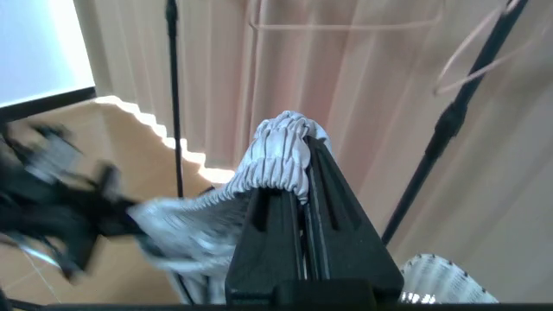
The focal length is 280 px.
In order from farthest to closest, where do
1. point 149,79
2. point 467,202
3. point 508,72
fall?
1. point 149,79
2. point 467,202
3. point 508,72

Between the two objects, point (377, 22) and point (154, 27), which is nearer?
point (377, 22)

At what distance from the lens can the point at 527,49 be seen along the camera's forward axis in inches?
23.81

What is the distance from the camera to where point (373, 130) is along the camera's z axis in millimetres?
849

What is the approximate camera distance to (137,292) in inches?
34.50

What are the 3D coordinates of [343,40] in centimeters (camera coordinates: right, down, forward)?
(18.9, -31.3, 76.0)

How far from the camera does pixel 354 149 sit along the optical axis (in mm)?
917

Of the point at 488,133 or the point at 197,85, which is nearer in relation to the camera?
the point at 488,133

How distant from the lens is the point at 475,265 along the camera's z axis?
875 millimetres

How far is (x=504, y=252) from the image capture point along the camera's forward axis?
853mm

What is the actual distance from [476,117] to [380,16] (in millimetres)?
359

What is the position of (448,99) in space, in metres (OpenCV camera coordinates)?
(0.446, -0.141, 0.711)

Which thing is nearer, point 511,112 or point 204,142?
point 511,112

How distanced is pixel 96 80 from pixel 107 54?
29.0 centimetres

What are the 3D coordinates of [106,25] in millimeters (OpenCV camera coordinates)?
(-693, -534, 1140)

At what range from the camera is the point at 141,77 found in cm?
121.0

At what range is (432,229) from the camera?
0.937 m

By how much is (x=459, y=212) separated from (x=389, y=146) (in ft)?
1.030

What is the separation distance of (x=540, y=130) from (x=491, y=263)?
452mm

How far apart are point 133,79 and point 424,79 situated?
45.45 inches

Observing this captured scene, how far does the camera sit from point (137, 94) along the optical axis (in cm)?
129.7

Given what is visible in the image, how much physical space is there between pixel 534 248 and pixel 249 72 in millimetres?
1007

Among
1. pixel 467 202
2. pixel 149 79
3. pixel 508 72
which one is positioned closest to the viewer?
pixel 508 72
